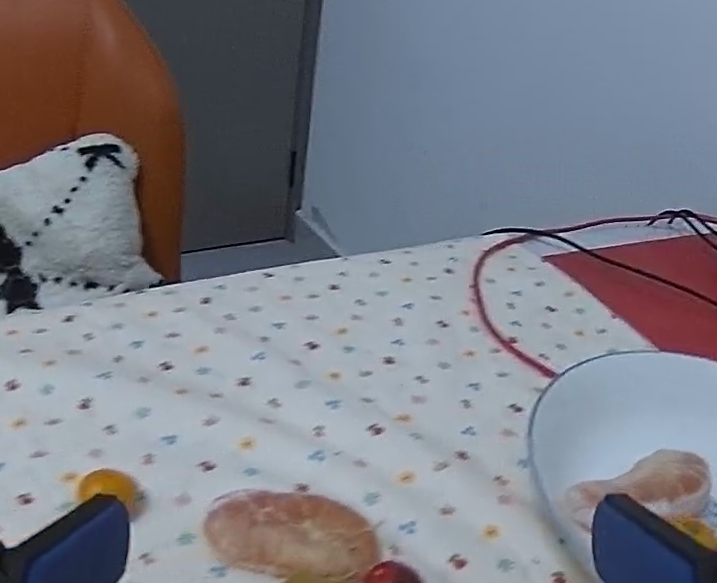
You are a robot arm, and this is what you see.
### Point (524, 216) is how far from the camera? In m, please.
Its depth is about 1.320 metres.

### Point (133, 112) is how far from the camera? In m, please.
Its depth is about 0.782 metres.

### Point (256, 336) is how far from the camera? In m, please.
Its depth is about 0.443 metres.

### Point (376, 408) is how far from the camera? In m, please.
Its depth is about 0.393 metres.

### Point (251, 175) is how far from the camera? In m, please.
Its depth is about 2.016 metres.

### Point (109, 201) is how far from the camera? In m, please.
Its depth is about 0.752 metres.

